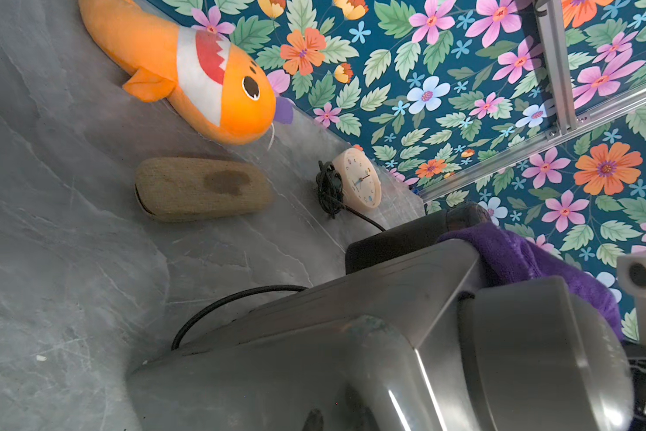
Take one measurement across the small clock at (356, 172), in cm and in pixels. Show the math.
Physical size ≈ 12.5 cm
Edges: (349, 148), (367, 209)
Size in the image = √((367 - 349)² + (209 - 148)²) = 64 px
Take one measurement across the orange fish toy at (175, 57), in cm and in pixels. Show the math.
Physical size ≈ 8.4 cm
Edges: (151, 101), (192, 28)
Size in the image = √((192 - 151)² + (101 - 28)²) = 84 px
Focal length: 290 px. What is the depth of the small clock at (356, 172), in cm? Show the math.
Distance = focal length × physical size / size in the image = 290 × 12.5 / 64 = 56.6 cm
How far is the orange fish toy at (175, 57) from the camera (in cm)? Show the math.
Distance = focal length × physical size / size in the image = 290 × 8.4 / 84 = 29.0 cm
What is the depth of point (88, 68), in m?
0.300
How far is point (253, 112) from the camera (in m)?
0.337
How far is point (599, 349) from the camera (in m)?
0.111
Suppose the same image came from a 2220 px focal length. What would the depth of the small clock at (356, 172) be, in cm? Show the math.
Distance = focal length × physical size / size in the image = 2220 × 12.5 / 64 = 433.6 cm
